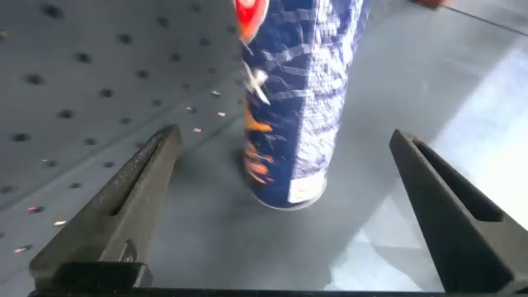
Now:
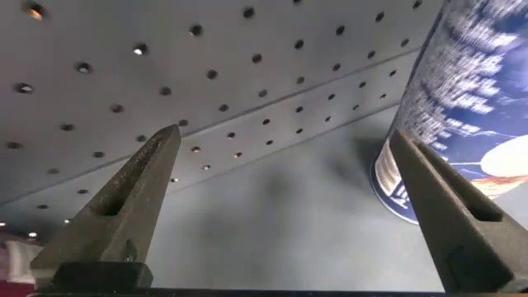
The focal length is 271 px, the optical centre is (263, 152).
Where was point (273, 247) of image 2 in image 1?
out of view
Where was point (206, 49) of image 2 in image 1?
out of view
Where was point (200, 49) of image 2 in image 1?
out of view
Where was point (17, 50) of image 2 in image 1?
out of view
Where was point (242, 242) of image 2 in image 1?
out of view
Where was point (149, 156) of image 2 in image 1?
on the gripper
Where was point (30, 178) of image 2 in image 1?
out of view
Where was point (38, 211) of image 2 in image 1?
out of view
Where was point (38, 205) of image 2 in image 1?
out of view
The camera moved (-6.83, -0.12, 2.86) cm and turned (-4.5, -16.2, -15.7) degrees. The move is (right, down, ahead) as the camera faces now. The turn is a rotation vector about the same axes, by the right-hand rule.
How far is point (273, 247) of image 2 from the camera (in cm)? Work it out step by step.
Match in image 1: out of view, so can't triangulate
Depth by eye ≈ 17.0 cm
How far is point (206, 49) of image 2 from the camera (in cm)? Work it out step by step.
Match in image 1: out of view, so can't triangulate
Depth by eye ≈ 12.3 cm
